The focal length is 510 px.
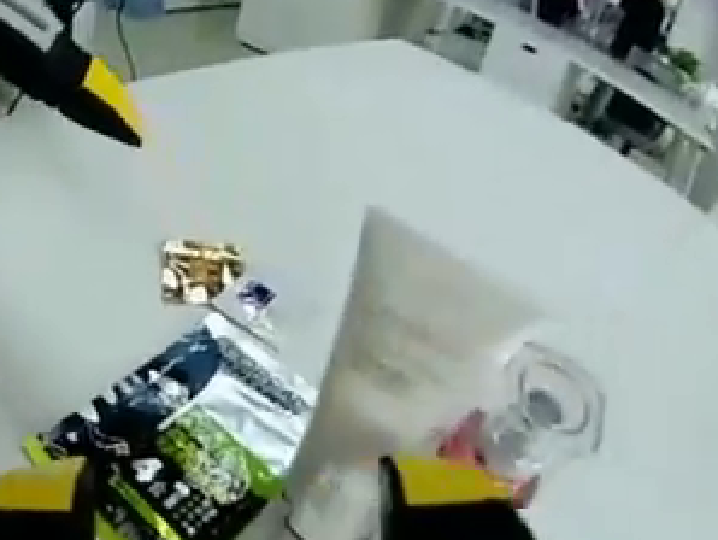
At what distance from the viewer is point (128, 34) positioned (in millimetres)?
2556

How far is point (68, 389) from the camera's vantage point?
0.848ft

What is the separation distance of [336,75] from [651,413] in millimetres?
672

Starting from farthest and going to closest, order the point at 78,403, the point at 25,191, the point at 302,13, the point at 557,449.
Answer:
the point at 302,13, the point at 25,191, the point at 78,403, the point at 557,449

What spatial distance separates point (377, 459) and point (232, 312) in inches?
8.27

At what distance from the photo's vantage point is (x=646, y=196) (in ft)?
2.785

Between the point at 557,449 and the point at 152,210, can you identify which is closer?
the point at 557,449

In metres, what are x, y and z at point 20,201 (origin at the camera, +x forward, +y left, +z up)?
(0.361, 0.286, 0.057)

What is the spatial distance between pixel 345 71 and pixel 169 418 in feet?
2.340

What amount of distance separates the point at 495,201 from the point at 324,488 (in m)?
0.506

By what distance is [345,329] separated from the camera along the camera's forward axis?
0.549 ft

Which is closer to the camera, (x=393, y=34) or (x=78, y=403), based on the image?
(x=78, y=403)

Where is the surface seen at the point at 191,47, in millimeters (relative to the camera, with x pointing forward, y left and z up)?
(2604, 920, 1289)

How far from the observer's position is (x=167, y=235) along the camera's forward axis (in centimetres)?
38.9

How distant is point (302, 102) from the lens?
26.38 inches

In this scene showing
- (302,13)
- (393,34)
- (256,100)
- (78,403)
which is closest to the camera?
(78,403)

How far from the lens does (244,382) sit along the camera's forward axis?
30.7 cm

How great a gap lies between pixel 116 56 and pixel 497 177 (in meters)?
2.340

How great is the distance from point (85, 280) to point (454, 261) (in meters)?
0.286

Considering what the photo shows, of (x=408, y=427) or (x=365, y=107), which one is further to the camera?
(x=365, y=107)

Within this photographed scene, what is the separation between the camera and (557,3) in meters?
3.464

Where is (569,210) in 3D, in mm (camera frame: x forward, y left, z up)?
(662, -297, 76)

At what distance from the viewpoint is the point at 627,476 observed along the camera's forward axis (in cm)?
34.2
